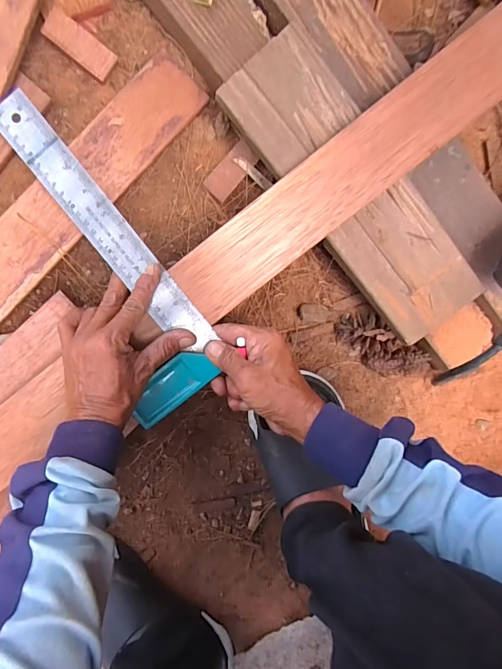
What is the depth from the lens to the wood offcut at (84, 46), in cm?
37.3
